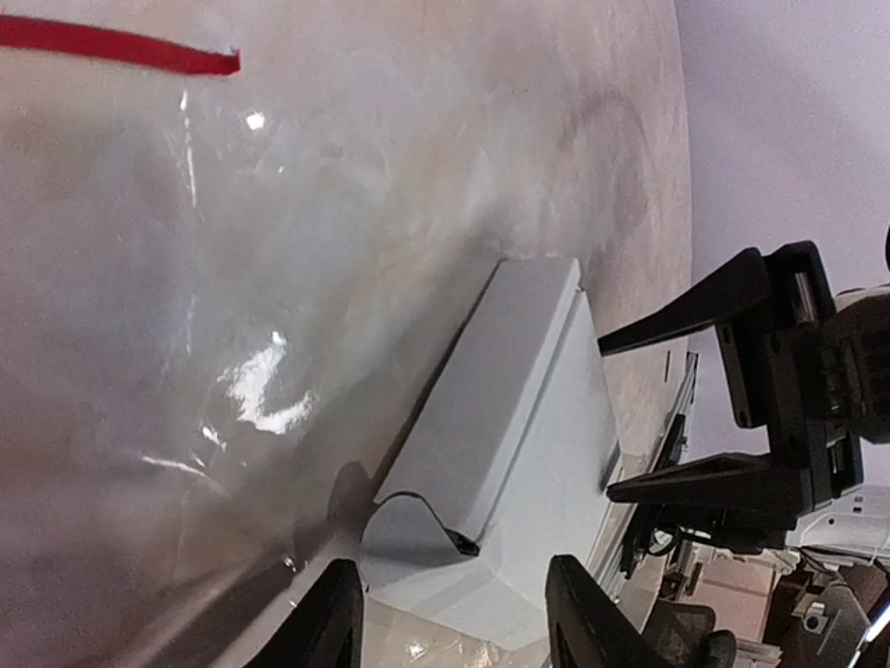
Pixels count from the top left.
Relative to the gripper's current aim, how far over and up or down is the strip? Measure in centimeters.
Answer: left 5.3 and up 10.4
